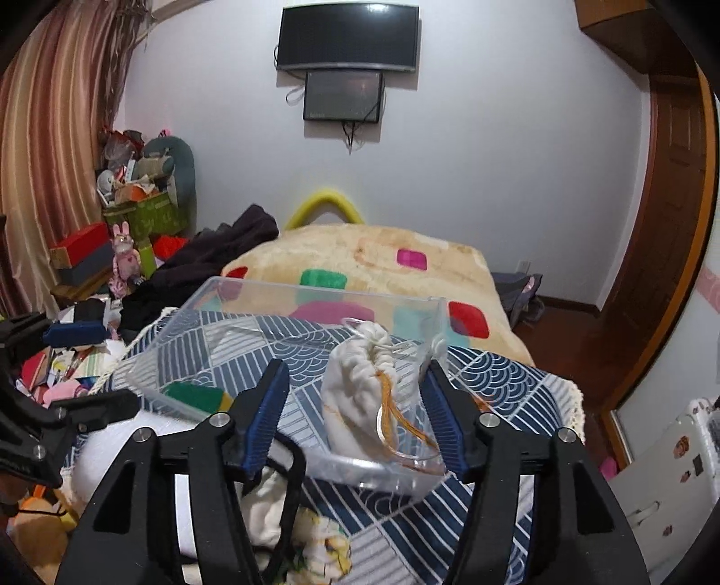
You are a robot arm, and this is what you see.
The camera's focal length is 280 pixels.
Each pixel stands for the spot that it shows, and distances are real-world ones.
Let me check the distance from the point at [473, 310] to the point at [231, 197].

1.56 m

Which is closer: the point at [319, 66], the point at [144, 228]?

the point at [319, 66]

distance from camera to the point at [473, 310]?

0.57 m

